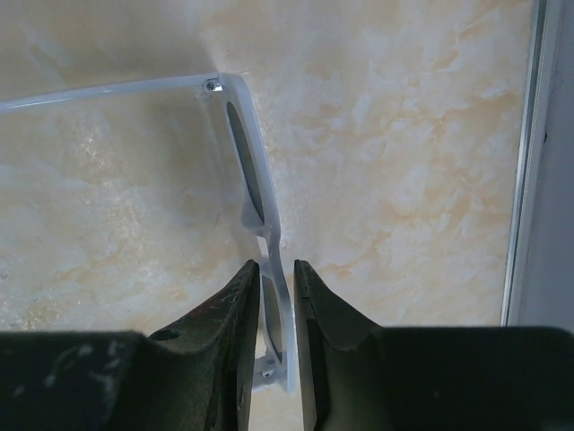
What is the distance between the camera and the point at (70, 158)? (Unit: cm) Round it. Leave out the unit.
14
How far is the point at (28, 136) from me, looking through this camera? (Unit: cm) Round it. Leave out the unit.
13
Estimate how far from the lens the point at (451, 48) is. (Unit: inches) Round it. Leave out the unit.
7
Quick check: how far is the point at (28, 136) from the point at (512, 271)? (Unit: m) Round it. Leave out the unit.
0.30
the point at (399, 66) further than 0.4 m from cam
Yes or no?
No
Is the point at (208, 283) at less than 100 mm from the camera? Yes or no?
No
